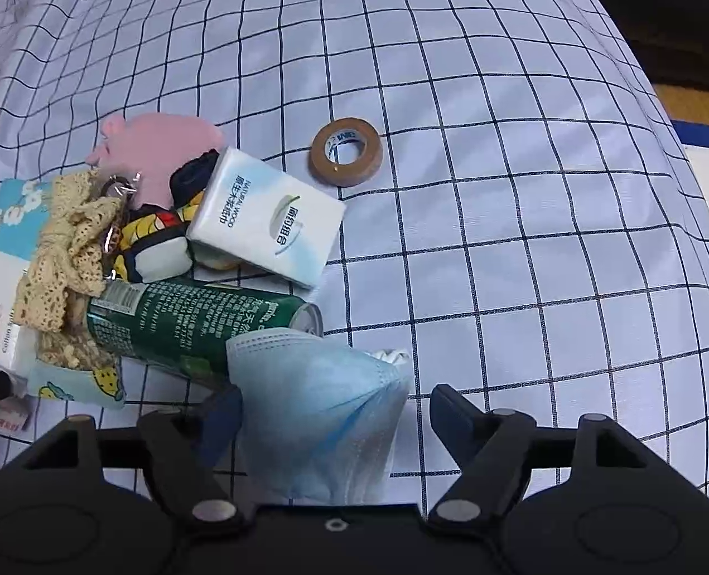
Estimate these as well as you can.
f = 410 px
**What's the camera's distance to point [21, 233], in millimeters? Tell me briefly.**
The distance from the camera to point [21, 233] is 225 millimeters.

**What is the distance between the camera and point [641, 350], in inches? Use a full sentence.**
From where the picture was taken, point [641, 350] is about 7.4 inches away.

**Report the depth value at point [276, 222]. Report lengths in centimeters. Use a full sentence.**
Seen from the camera, point [276, 222] lies at a depth of 20.9 centimeters.

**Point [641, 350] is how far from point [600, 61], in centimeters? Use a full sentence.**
The segment joining point [600, 61] and point [641, 350] has a length of 22.9 centimeters.

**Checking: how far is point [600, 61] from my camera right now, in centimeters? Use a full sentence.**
Seen from the camera, point [600, 61] lies at a depth of 25.6 centimeters.

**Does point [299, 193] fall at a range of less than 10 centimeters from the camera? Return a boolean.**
False

